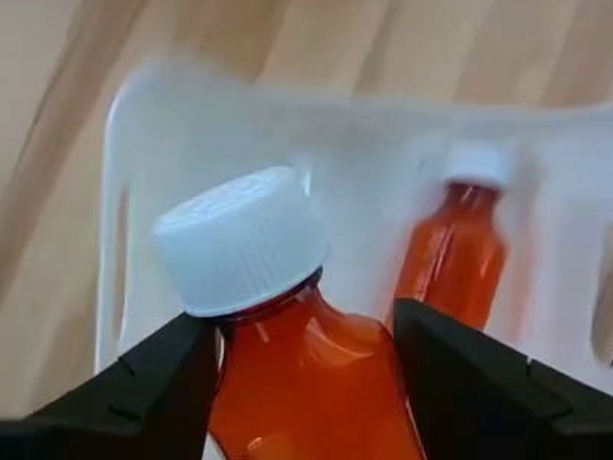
The gripper is lined up with the red bottle once it moves 0.2cm left and 0.2cm down.
To line the gripper up with the white cap, it needs to move 1.5cm left.
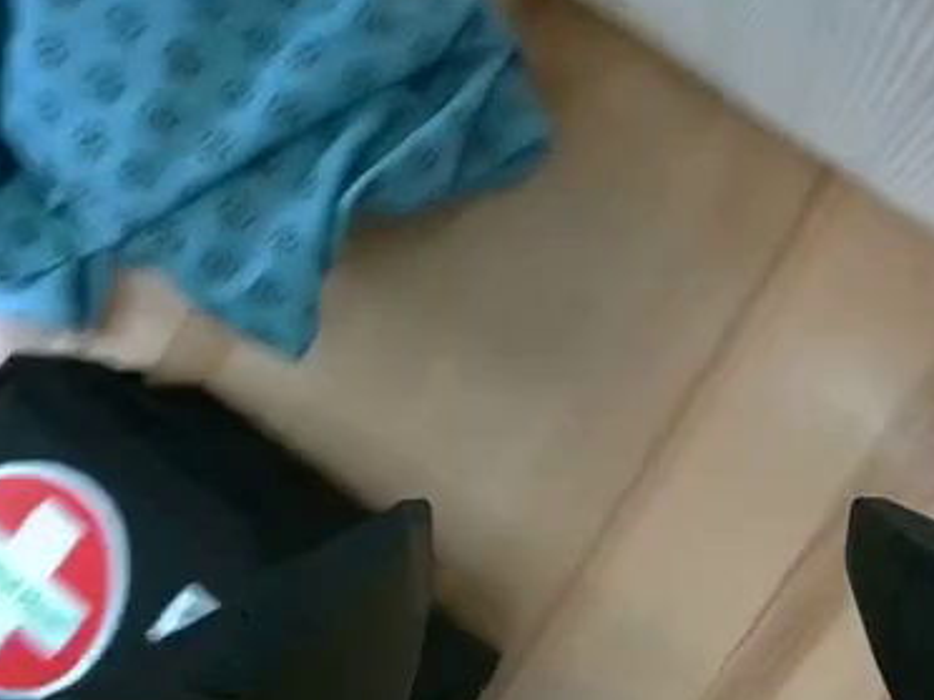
The gripper is lined up with the black first-aid pouch @ <36, 605> once it moves 16.3cm left and 8.3cm down.
